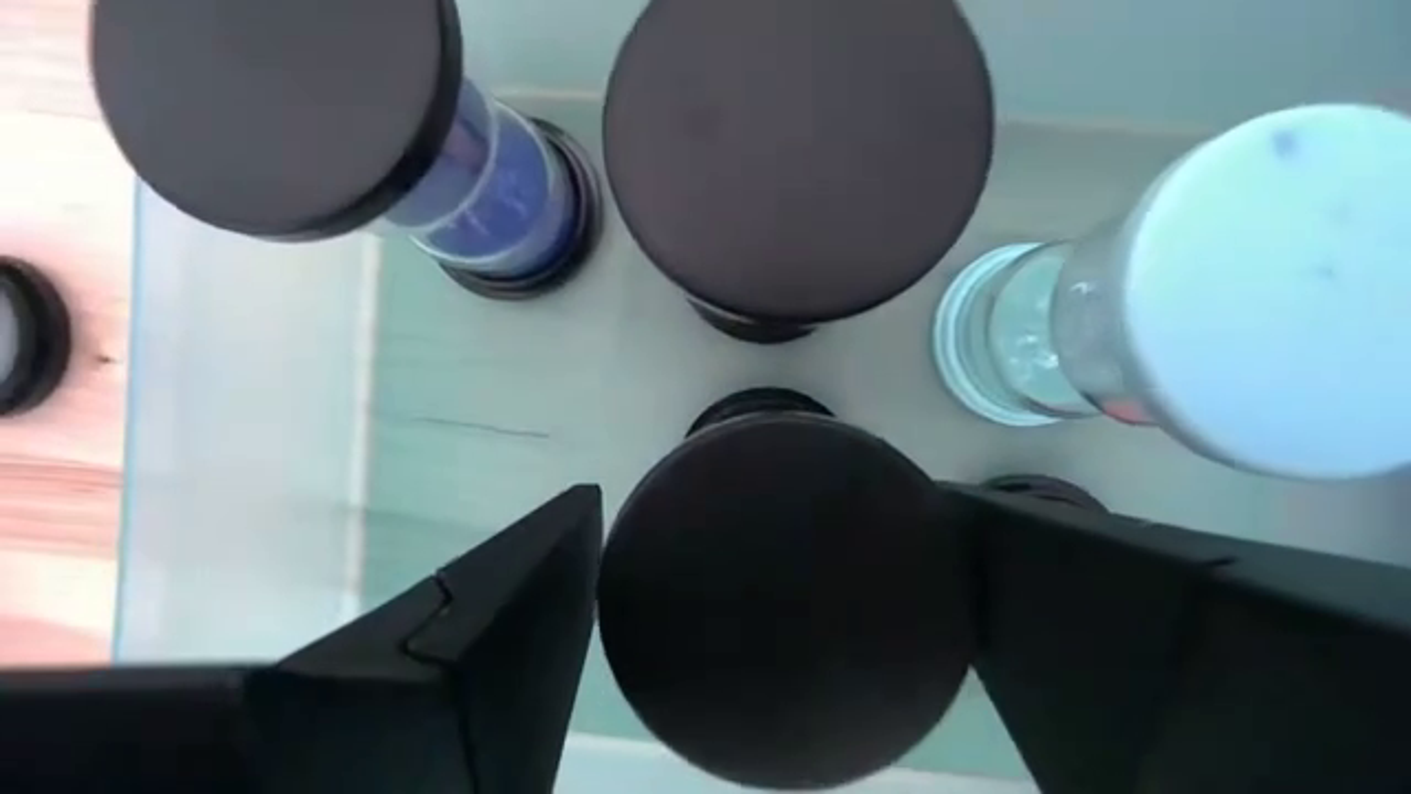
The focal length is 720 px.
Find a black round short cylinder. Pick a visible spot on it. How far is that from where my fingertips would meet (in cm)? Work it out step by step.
Where the fingertips would meet: at (772, 518), depth: about 10.9 cm
Black round short cylinder: at (785, 574), depth: about 8.2 cm
Ahead = object depth - fingertip depth = 8.2 - 10.9 = -2.7 cm
Right of the fingertips: about -0.1 cm
Down from the fingertips: about 0.2 cm
Straight-line distance = sqrt(ahead^2 + right^2 + down^2) = sqrt((-2.7)^2 + (-0.1)^2 + 0.2^2) = 2.7 cm
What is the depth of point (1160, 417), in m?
0.087
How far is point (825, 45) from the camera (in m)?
0.083
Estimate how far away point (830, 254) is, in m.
0.083
